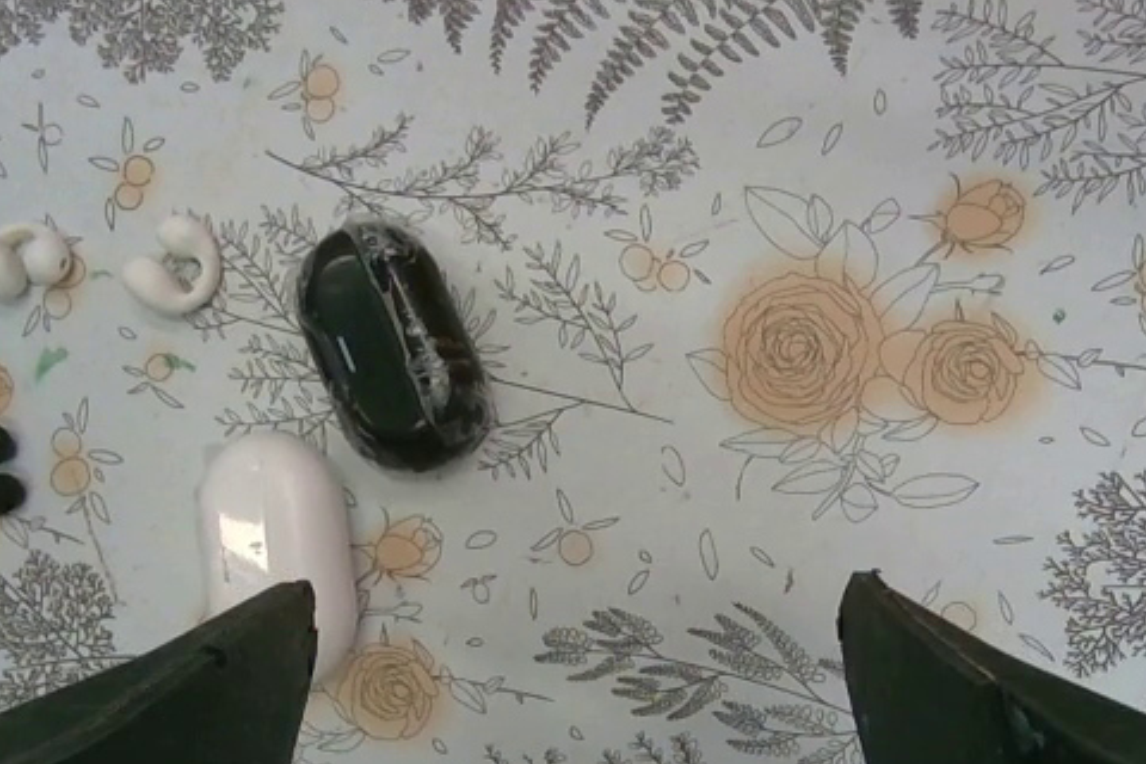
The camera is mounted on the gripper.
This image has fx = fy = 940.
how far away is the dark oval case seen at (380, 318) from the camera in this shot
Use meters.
0.232 m
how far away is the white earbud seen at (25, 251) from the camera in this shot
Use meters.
0.273 m
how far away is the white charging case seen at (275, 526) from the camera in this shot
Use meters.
0.239 m
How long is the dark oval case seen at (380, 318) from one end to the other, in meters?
0.065 m
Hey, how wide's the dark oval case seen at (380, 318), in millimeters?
38 mm
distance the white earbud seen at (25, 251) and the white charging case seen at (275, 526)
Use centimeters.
12.2 cm
